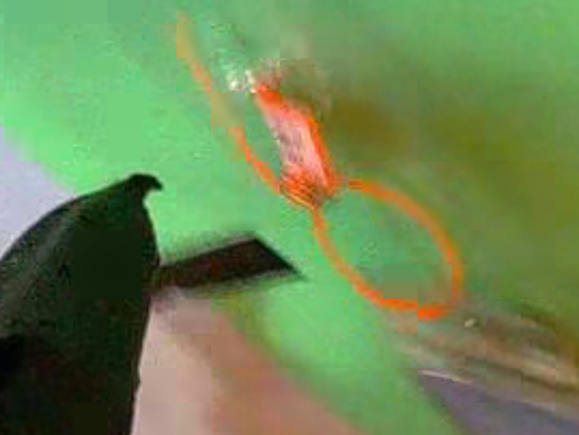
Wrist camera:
estimated depth of the surface at x=35, y=343 (mm):
75
estimated depth of the surface at x=496, y=123 (mm):
127
sensor-to-surface at x=224, y=52 distance (mm):
140
the surface at x=403, y=18 camera depth (mm):
119
the surface at x=140, y=227 depth (mm):
100
sensor-to-surface at x=366, y=93 distance (mm):
134
